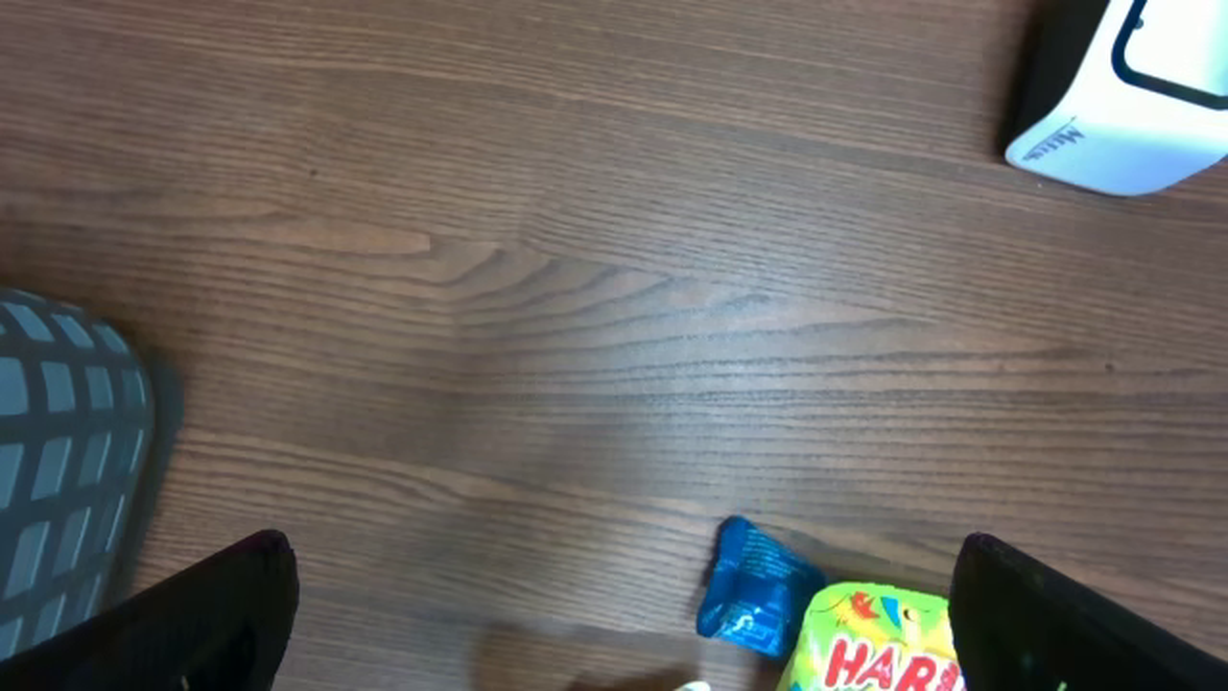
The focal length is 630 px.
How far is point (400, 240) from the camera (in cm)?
33.8
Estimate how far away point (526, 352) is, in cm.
33.8
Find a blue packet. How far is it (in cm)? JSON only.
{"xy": [764, 584], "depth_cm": 31.2}
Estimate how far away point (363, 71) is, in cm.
34.3
